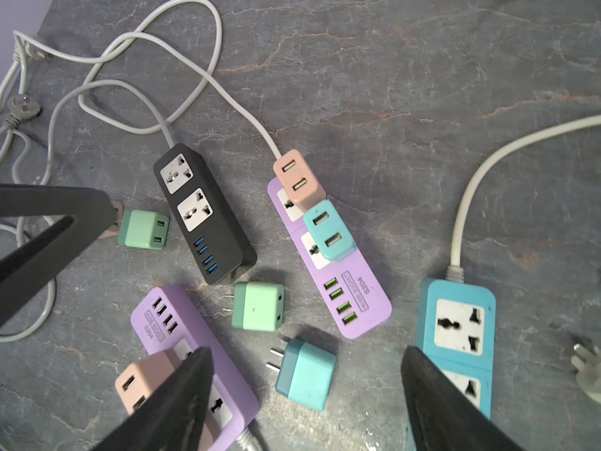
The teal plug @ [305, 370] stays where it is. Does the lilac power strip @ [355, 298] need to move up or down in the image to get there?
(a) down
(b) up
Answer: (a) down
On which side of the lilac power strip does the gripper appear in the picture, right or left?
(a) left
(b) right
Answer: (a) left
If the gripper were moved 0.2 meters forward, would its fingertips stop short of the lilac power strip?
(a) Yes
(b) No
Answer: (b) No
